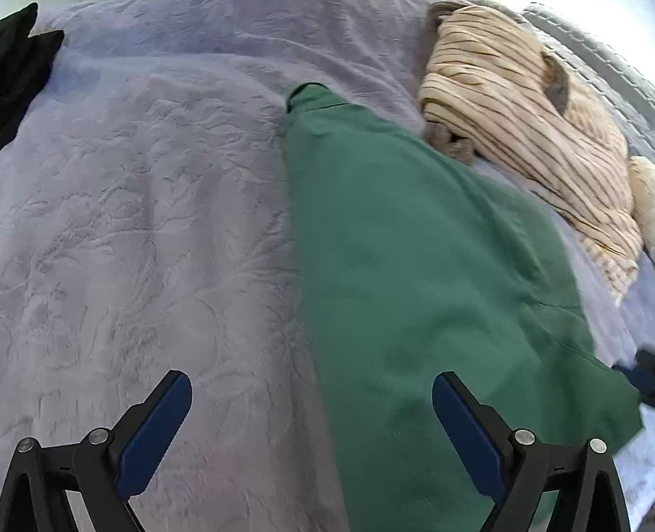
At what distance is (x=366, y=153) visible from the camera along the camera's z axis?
194 millimetres

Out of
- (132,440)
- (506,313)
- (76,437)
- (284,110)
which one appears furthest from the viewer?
(284,110)

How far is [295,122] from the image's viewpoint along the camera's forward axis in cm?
23.1

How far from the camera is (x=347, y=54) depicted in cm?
38.0

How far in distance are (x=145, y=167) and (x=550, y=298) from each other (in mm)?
355

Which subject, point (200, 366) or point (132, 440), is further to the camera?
point (200, 366)

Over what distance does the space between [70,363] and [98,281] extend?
2.39 inches

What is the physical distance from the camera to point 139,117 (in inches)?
9.38

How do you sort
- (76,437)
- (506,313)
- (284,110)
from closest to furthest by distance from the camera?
(76,437) < (506,313) < (284,110)

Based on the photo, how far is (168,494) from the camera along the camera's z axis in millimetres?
117

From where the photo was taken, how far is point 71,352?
0.440ft

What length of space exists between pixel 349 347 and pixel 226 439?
0.089m

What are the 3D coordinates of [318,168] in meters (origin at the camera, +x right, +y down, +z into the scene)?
(-0.006, -0.067, 0.198)

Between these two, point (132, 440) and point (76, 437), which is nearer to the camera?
point (132, 440)

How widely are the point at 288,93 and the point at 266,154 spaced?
0.391 feet

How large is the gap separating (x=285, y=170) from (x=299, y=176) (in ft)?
0.104

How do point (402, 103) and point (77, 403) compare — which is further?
point (402, 103)

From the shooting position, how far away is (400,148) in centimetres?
19.9

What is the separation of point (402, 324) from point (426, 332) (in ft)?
0.049

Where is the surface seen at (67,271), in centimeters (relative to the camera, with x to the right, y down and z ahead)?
(-18.6, 0.0, 15.5)

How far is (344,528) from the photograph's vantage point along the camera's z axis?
0.128m

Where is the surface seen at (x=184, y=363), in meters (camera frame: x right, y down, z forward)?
(-0.082, 0.056, 0.152)

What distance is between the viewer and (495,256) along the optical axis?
19.7 cm
